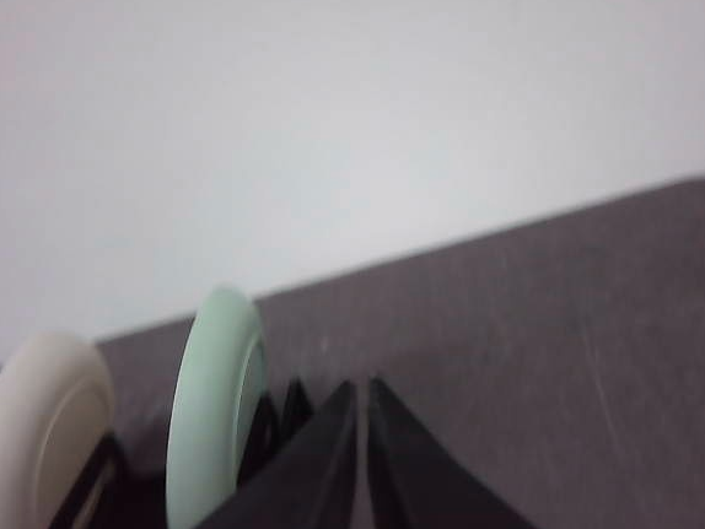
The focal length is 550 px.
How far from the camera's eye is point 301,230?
2.558 feet

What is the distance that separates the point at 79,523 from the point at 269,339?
0.31 m

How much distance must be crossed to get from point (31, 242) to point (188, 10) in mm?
389

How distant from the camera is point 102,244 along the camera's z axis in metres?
0.79

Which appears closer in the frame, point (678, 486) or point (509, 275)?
point (678, 486)

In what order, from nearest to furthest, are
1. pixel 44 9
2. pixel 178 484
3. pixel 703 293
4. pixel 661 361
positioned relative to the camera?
pixel 178 484 → pixel 661 361 → pixel 703 293 → pixel 44 9

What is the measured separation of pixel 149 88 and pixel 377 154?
0.973ft

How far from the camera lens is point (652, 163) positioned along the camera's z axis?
741mm

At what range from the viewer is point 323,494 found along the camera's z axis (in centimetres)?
7.9

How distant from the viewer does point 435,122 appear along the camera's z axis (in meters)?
0.72

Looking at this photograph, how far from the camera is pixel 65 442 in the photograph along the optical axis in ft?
1.35

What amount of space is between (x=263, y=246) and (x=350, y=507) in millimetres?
694

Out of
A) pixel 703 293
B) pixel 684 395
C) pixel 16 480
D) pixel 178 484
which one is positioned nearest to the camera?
pixel 178 484

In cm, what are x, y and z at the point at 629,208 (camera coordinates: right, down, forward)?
(36.3, -7.4, 72.6)

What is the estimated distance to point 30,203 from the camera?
0.76 m

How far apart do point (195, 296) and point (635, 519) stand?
0.64m

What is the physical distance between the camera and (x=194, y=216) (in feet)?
2.53

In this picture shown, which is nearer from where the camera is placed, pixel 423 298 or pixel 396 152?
pixel 423 298

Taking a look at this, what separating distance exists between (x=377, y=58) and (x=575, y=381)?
1.447ft

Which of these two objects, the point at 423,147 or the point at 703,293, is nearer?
the point at 703,293

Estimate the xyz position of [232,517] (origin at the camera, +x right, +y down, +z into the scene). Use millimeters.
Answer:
(-16, 33, 73)

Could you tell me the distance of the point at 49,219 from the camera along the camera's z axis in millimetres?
770

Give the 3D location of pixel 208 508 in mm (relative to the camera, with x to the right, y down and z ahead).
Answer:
(-85, 144, 331)
